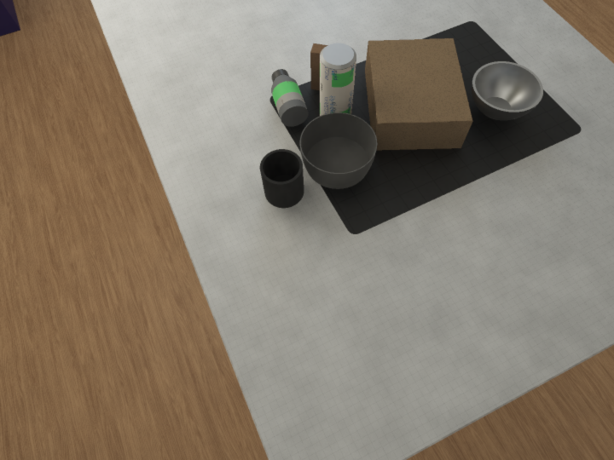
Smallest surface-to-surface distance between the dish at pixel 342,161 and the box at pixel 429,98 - 4 millimeters
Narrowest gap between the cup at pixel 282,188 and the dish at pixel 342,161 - 10 millimeters
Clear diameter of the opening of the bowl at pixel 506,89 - 102 millimeters
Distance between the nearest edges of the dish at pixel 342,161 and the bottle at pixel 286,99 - 37 millimeters
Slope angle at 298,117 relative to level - 90°
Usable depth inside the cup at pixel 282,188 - 60 millimeters
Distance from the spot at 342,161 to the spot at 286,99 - 135 millimeters
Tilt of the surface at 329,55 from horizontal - 0°
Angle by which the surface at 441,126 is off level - 89°
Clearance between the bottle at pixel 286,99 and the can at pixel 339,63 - 20 millimeters
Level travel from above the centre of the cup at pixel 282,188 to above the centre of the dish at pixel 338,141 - 99 millimeters
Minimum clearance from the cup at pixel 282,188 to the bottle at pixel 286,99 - 91 millimeters
